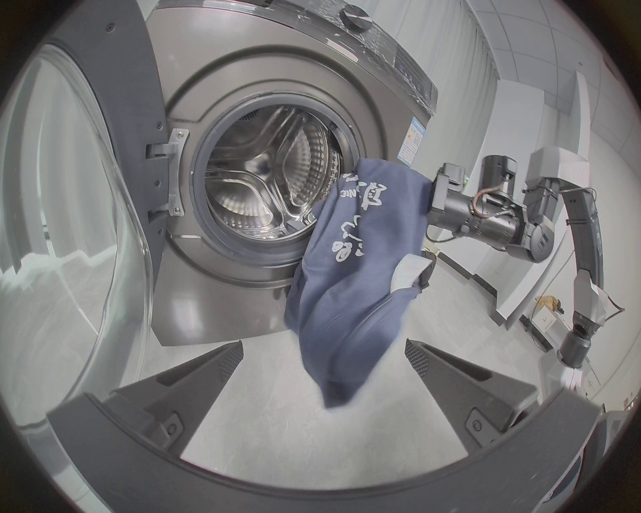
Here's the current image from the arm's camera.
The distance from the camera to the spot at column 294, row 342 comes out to 548 mm.
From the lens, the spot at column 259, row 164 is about 491 mm away.
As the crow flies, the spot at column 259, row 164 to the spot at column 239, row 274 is 360 mm.
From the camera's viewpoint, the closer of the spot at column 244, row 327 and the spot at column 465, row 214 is the spot at column 465, row 214.
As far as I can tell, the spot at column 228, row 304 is 368 mm from the camera.
